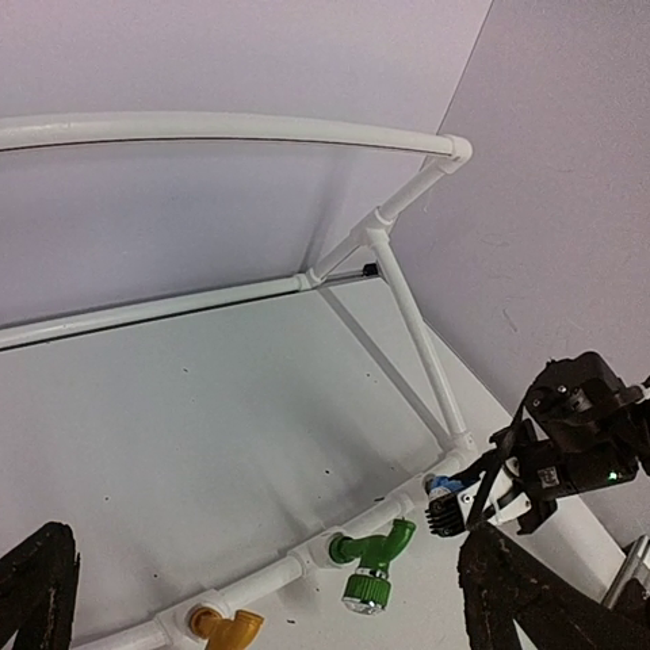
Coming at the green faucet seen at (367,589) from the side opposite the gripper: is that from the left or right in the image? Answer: right
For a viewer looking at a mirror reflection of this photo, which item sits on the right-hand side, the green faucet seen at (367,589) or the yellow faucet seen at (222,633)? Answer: the yellow faucet
